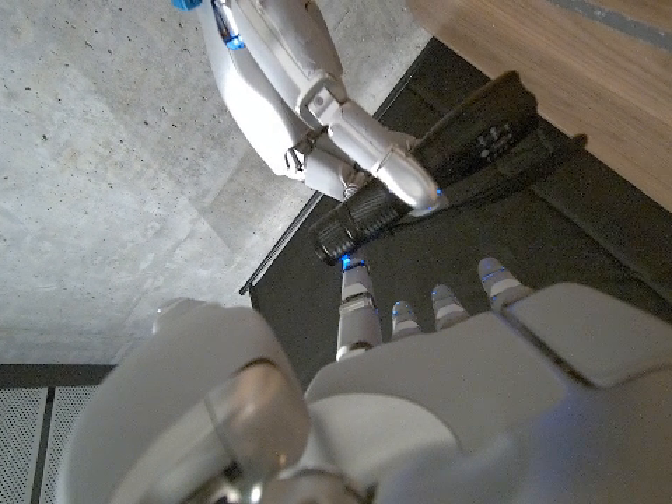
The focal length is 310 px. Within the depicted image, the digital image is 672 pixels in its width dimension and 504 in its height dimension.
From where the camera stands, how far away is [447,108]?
704 millimetres

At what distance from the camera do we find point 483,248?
561mm

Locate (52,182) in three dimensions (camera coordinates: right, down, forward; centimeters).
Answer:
(-64.4, -14.4, 76.0)

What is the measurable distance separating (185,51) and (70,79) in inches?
8.54

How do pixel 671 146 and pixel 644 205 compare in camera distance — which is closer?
pixel 671 146

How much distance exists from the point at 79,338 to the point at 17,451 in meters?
0.316

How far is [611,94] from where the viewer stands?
1.113 ft

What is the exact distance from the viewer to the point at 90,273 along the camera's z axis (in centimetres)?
96.2

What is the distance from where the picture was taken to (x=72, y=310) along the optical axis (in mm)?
1030

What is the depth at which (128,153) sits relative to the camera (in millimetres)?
770

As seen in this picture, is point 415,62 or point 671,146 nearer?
point 671,146

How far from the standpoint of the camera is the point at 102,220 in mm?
863

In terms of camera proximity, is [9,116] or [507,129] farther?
[9,116]

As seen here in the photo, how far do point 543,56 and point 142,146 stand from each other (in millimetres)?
818

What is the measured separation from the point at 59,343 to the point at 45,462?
12.97 inches

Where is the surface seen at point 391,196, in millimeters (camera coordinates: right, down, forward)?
(30, -27, 166)

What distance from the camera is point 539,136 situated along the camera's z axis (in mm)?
548

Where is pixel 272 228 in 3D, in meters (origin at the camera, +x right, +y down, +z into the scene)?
(-0.215, -0.072, 1.093)

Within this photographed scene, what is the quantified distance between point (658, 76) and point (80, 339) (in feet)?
4.973

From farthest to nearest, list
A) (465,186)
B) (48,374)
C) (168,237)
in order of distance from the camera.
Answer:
1. (48,374)
2. (168,237)
3. (465,186)

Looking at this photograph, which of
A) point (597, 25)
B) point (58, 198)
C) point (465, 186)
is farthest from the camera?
point (58, 198)

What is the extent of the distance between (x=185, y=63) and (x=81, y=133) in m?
0.265

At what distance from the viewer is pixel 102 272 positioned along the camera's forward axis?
0.975 m
